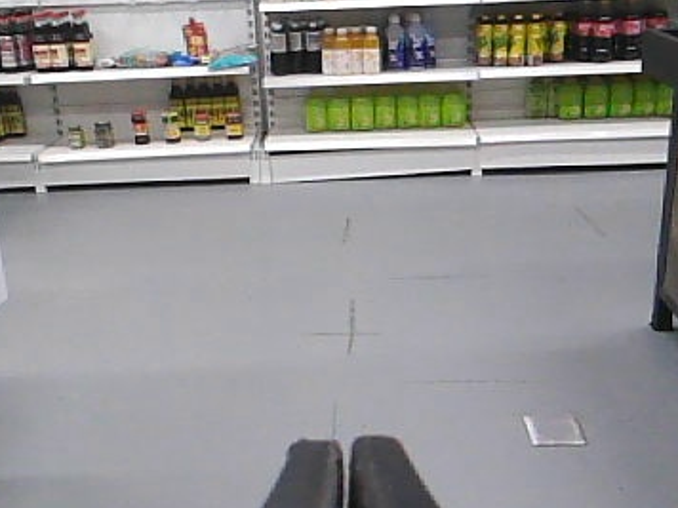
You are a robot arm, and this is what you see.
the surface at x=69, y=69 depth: 3.9 meters.
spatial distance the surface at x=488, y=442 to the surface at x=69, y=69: 2.7 meters.
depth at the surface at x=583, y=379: 2.2 meters.
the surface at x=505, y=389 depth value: 2.2 meters.
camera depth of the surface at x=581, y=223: 3.3 meters.
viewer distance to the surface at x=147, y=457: 2.0 meters.
